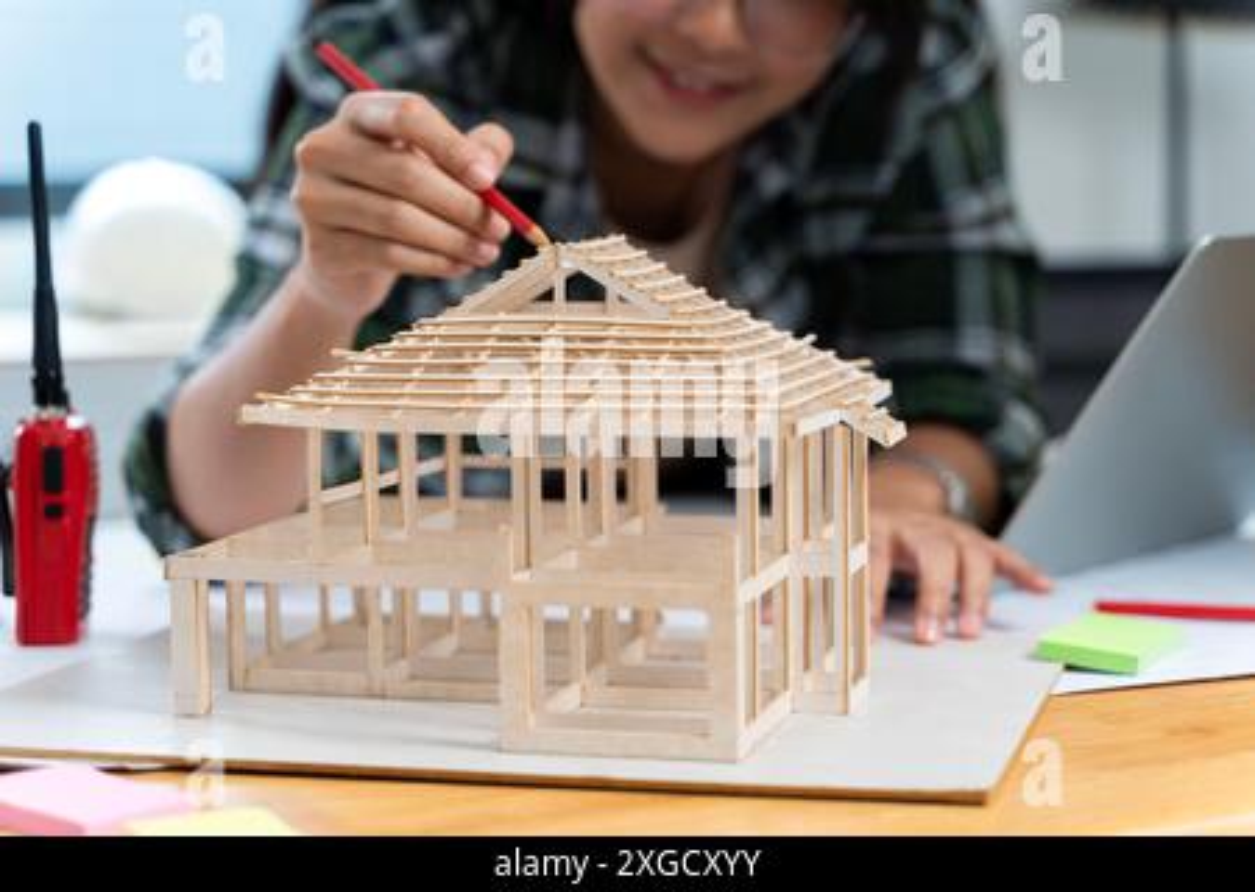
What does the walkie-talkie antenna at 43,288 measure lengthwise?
0.15 m.
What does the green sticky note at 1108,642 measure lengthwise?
0.07 m.
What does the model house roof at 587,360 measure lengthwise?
0.29 m.
